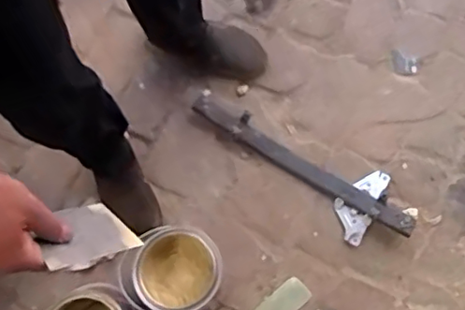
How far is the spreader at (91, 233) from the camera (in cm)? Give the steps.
Edge pixels: (47, 270), (133, 233)
True size ≈ 9.9 cm
Size in the image = √((133 − 47)² + (270 − 233)²) = 94 px
Focal length ≈ 570 px
Distance from the camera = focal length × true size / size in the image = 570 × 9.9 / 94 = 60.0 cm
